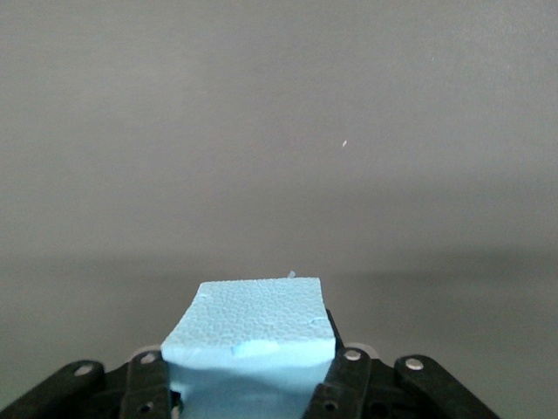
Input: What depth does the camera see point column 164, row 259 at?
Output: Approximately 36.9 centimeters.
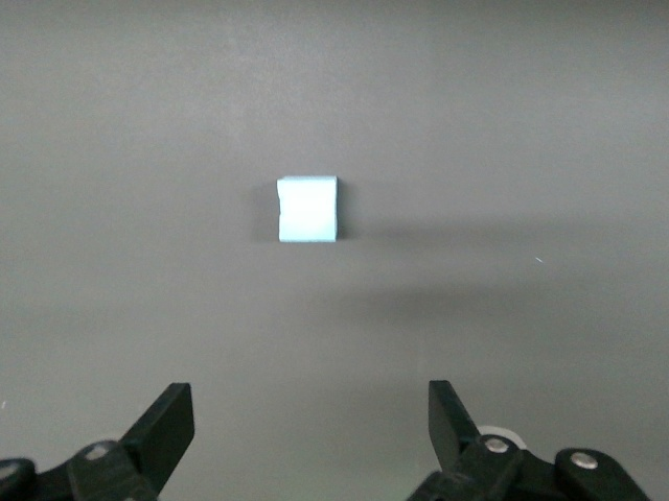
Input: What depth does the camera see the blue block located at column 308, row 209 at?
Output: Approximately 42.4 centimeters.
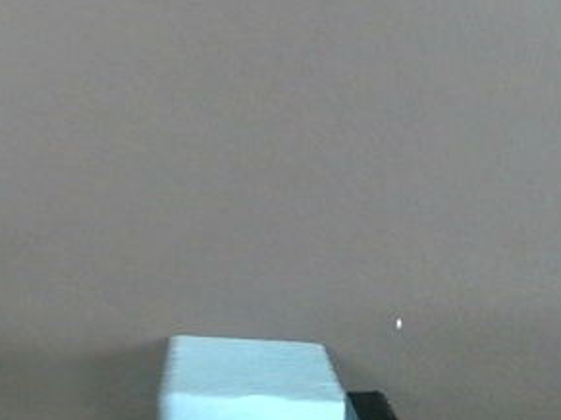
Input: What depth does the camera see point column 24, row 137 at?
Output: Approximately 28.2 centimeters.
